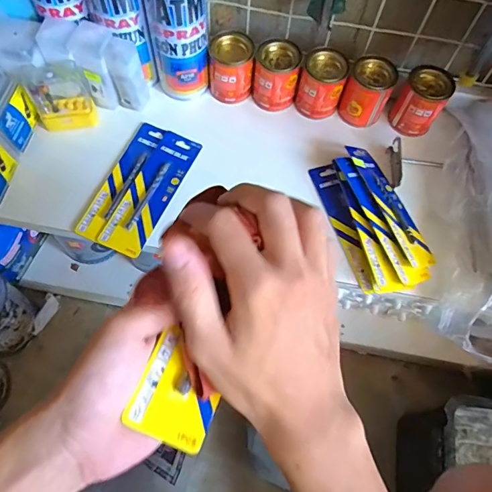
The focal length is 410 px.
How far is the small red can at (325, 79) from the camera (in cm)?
51.4
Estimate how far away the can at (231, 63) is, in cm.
51.8
